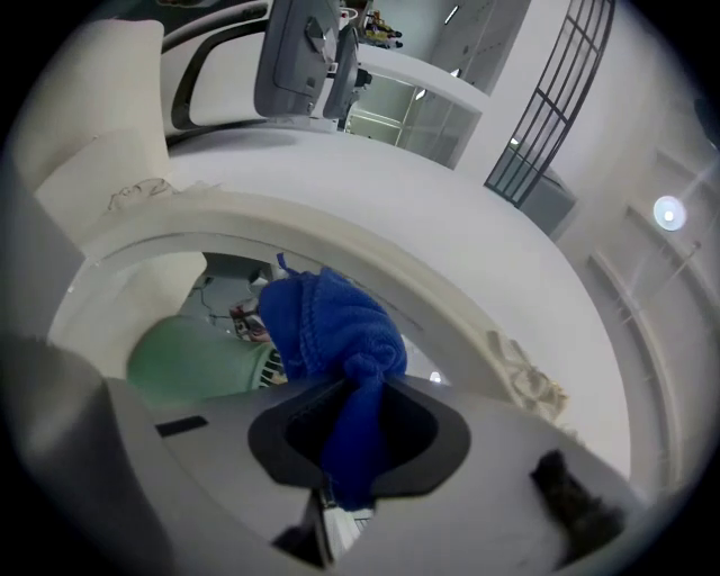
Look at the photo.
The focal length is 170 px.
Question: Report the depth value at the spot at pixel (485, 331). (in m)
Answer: 0.131

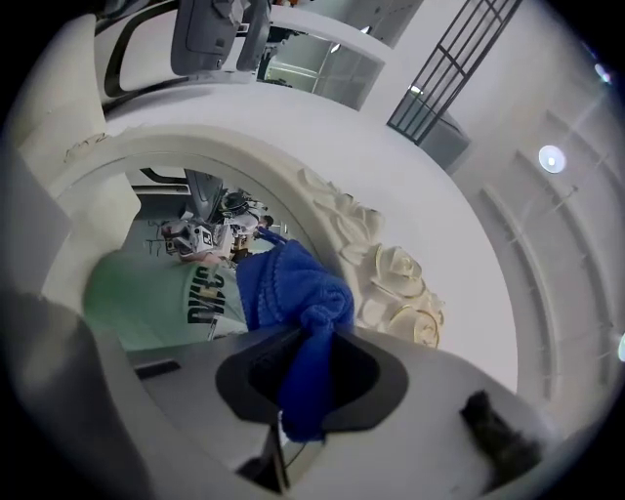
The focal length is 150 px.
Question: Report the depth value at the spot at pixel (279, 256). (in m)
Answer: 0.117

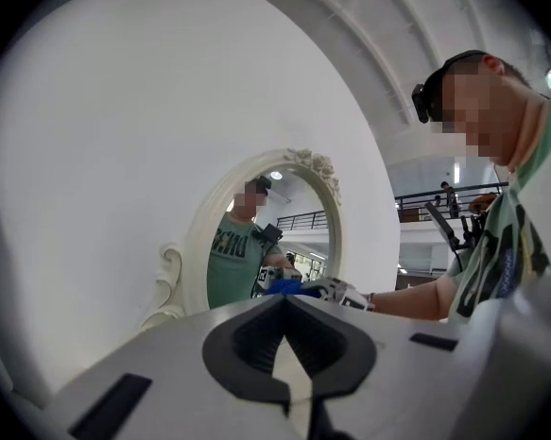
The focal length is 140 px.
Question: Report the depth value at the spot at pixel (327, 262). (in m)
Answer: 0.549

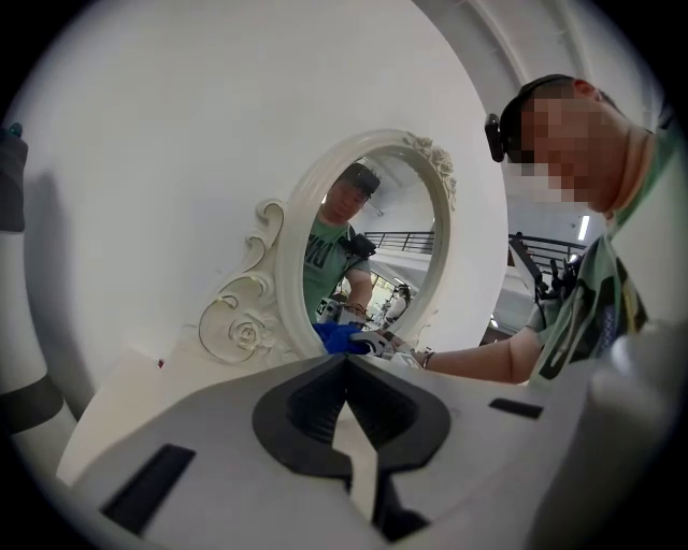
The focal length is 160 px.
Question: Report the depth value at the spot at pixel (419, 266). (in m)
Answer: 0.541

